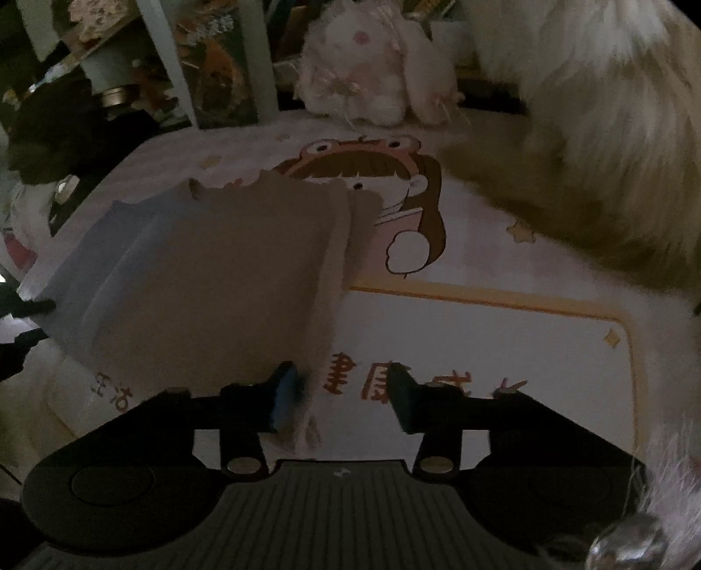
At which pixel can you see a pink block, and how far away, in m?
Not in the image

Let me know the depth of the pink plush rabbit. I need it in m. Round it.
0.31 metres

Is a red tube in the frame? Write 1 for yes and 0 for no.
0

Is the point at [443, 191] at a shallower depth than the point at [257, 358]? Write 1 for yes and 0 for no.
0

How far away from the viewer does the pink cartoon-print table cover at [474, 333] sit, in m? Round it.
0.19 metres

